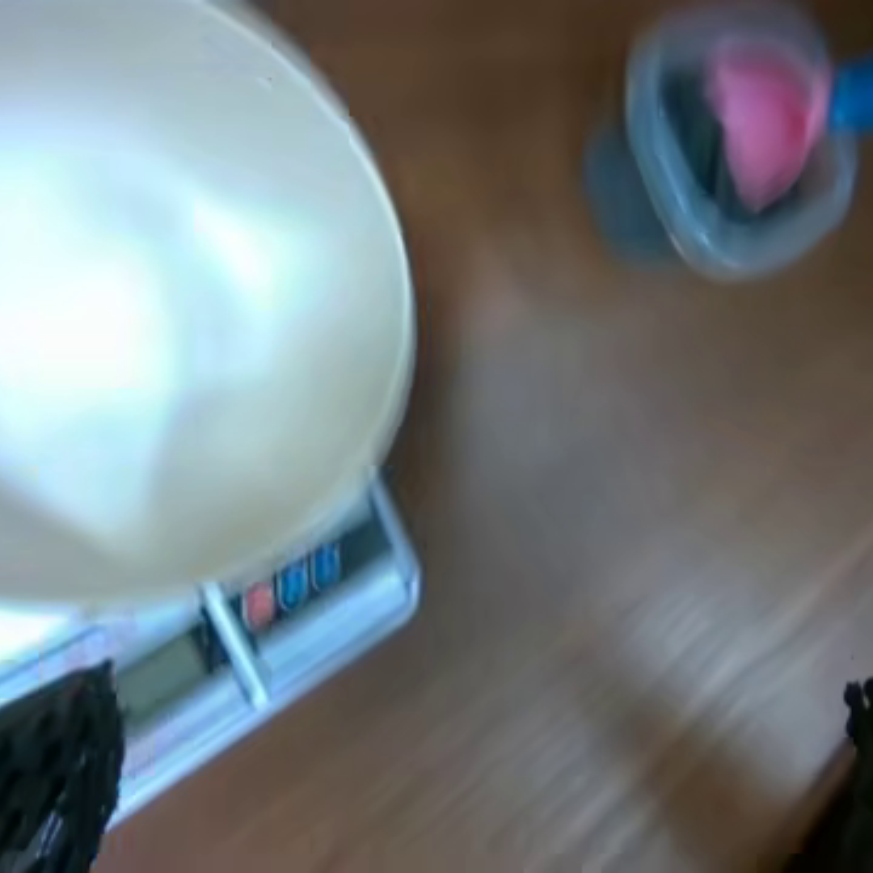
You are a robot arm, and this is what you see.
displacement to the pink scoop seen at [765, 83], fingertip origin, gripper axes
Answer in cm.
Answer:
The pink scoop seen at [765, 83] is 13.6 cm right, 5.9 cm up and 38.2 cm forward.
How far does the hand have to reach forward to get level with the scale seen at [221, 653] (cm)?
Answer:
13.9 cm or so.
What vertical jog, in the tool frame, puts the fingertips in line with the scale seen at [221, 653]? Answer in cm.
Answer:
The gripper's vertical error to the scale seen at [221, 653], expressed in its own frame, is 11.3 cm down.
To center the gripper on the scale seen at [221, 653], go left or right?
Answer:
My answer: left.
